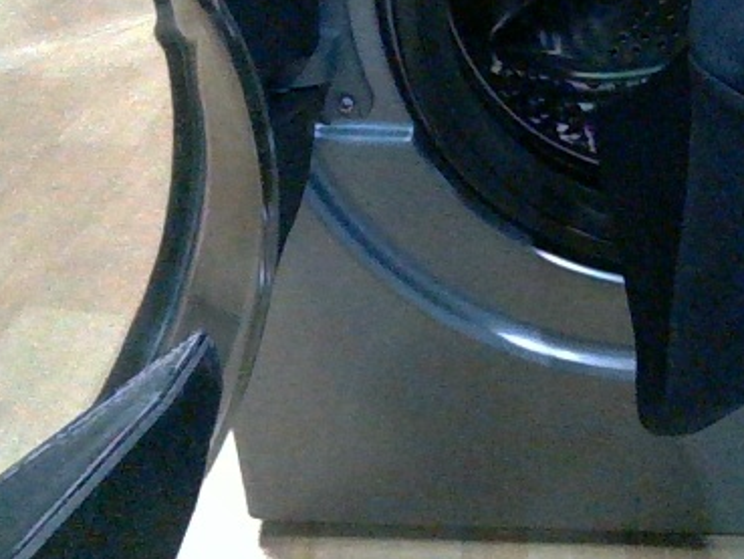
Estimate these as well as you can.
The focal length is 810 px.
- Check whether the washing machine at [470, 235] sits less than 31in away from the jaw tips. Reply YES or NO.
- YES
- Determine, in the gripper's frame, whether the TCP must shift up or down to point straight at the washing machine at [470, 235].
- down
